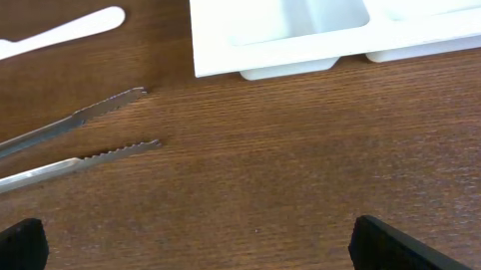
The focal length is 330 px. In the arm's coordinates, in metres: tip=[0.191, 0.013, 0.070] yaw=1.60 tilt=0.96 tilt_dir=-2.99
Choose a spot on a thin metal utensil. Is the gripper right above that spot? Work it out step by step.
Thin metal utensil: pixel (72, 164)
Spot straight below the gripper: (224, 259)
Error right in the picture ~ -0.093 m
Error up in the picture ~ 0.055 m
Picture right, in the arm's axes = (cos(yaw), sin(yaw)) = (cos(1.60), sin(1.60)) = (-0.029, 1.000)
Picture up, in the arm's axes = (-sin(yaw), cos(yaw)) = (-1.000, -0.029)
Move = error right * picture right + error up * picture up = -0.093 * (-0.029, 1.000) + 0.055 * (-1.000, -0.029) = (-0.052, -0.095) m
New position = tip + move = (0.191, 0.013) + (-0.052, -0.095) = (0.139, -0.082) m
Length of the move = sqrt((-0.052)**2 + (-0.095)**2) = 0.108 m
Lined up (within 0.02 m)? 0.108 >= 0.02, so no
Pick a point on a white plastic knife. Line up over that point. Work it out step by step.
White plastic knife: pixel (101, 21)
Spot straight below the gripper: (224, 259)
Error right in the picture ~ -0.093 m
Error up in the picture ~ 0.174 m
Picture right, in the arm's axes = (cos(yaw), sin(yaw)) = (cos(1.60), sin(1.60)) = (-0.029, 1.000)
Picture up, in the arm's axes = (-sin(yaw), cos(yaw)) = (-1.000, -0.029)
Move = error right * picture right + error up * picture up = -0.093 * (-0.029, 1.000) + 0.174 * (-1.000, -0.029) = (-0.171, -0.098) m
New position = tip + move = (0.191, 0.013) + (-0.171, -0.098) = (0.020, -0.085) m
Length of the move = sqrt((-0.171)**2 + (-0.098)**2) = 0.197 m
Lined up before the move (within 0.02 m)? 0.197 >= 0.02, so no
